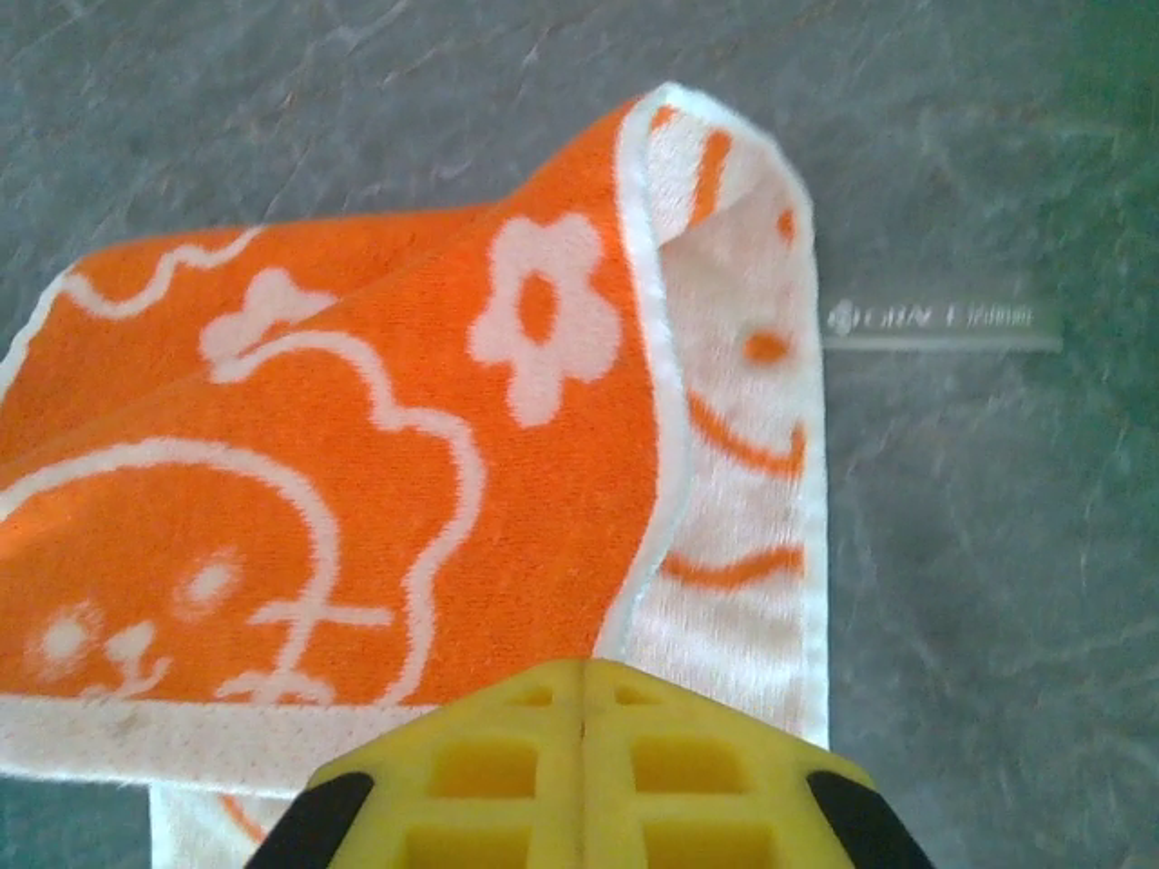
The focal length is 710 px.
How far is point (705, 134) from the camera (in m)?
0.184
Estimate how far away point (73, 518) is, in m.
0.198
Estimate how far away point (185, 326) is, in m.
0.258
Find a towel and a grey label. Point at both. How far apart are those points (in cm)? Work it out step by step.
Towel: pixel (339, 471), depth ≈ 18.6 cm
Grey label: pixel (975, 324), depth ≈ 17.8 cm
Offset in the image plane ≈ 16.8 cm
Depth offset = 18.6 - 17.8 = 0.8 cm
Distance = √(offset in the image plane² + depth offset²) = √(16.8² + 0.8²) = 16.8 cm
